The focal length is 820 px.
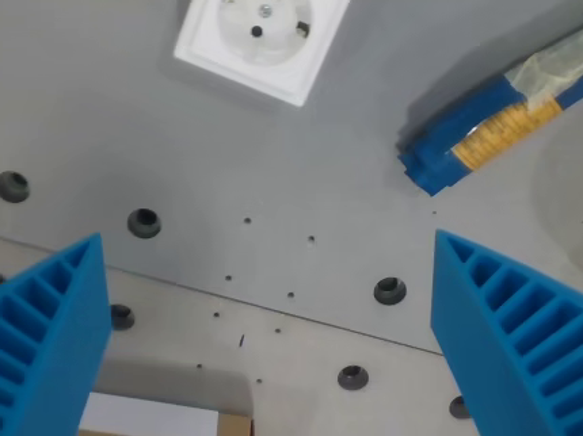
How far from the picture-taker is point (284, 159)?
0.425m

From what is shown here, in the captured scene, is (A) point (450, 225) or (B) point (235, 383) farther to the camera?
(B) point (235, 383)

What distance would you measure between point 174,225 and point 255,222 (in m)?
0.044

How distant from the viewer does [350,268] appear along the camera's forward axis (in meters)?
0.452

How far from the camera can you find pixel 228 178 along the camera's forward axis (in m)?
0.428

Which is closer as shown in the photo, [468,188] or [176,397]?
[468,188]

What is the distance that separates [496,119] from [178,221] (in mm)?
171

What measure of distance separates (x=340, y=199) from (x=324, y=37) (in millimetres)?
107

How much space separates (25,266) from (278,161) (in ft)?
0.497

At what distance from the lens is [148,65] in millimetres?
403

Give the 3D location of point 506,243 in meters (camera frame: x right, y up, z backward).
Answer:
(0.116, -0.014, -0.449)

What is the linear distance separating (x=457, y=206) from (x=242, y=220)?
4.52 inches

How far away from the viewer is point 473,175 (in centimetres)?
43.2

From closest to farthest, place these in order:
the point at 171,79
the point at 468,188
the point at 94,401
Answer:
the point at 171,79 < the point at 468,188 < the point at 94,401

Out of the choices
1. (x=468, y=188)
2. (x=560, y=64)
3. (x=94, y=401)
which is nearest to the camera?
(x=560, y=64)

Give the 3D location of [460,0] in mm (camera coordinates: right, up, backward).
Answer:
(80, 103, -396)

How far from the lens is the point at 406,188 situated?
17.07 inches

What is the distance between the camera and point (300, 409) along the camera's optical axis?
0.489 m

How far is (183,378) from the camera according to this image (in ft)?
1.567

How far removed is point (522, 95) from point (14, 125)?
24.7 centimetres

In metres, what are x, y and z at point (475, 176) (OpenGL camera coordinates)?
(0.096, 0.021, -0.432)

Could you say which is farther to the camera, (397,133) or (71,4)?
(397,133)

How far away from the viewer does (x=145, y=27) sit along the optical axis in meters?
0.396
